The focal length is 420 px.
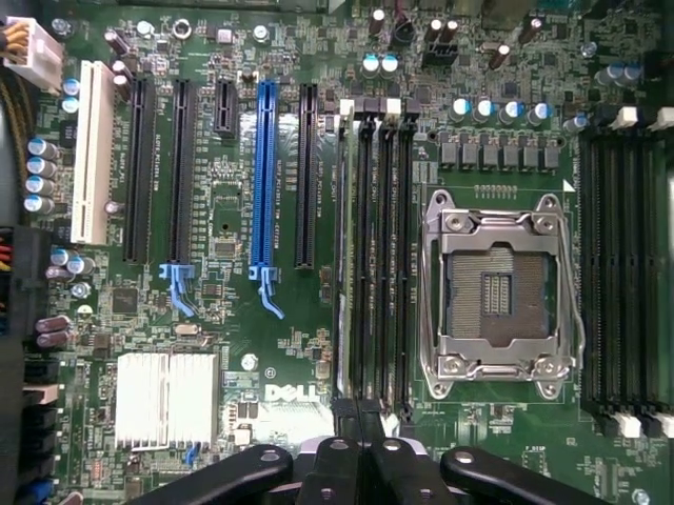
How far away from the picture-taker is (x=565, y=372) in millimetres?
203

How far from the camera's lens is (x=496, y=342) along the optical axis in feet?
0.674

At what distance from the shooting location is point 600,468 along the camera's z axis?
20.7cm

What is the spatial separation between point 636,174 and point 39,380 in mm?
314

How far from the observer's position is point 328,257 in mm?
208

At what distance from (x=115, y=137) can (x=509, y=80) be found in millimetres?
205

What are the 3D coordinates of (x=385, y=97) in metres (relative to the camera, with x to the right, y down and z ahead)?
(0.026, -0.083, 0.213)

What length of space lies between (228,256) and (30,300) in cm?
9.1

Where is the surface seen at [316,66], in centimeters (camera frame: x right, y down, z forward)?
(-1.0, -9.8, 21.3)

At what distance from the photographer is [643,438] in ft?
0.686

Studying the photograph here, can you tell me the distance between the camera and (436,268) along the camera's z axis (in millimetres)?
207

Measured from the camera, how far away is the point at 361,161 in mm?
208

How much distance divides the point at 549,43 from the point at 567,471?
8.75 inches

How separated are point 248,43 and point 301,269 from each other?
12.0 centimetres

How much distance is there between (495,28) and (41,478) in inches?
12.57

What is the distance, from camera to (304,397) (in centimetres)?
20.4

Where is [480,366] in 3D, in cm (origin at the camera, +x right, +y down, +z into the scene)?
(7.1, 5.4, 20.3)

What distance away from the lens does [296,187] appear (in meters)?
0.209
